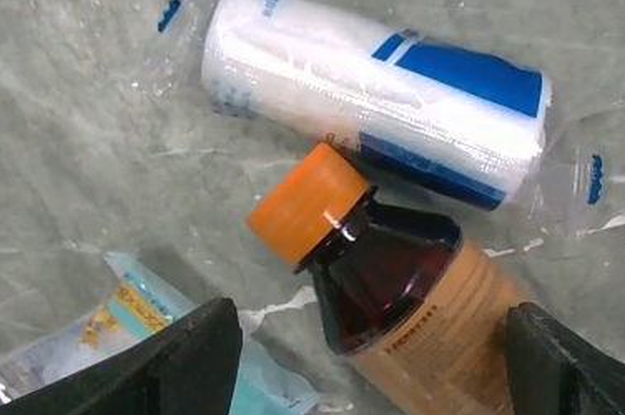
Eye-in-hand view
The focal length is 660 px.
1. If the robot picked up the brown bottle, would it need to carry it left or right to reach the white plastic packet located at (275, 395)?
left
2. With respect to the picture, does the brown bottle head down or up to reach the white plastic packet?
down
